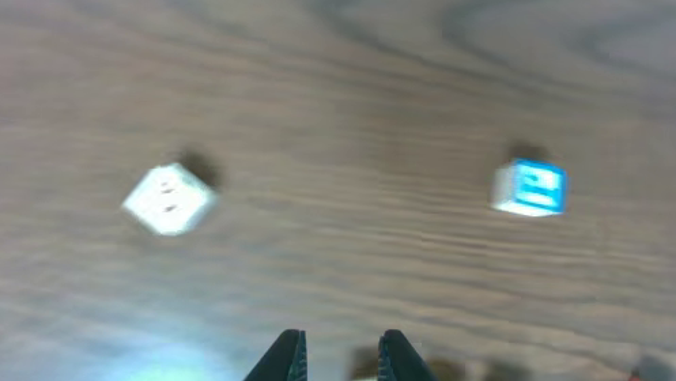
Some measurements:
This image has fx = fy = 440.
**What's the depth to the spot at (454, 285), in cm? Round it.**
30

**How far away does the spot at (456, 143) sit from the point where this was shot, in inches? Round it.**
12

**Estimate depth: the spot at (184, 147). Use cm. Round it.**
30

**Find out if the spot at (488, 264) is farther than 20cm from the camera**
Yes

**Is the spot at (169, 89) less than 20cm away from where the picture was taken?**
No

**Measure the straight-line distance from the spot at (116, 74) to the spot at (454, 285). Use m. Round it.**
0.27

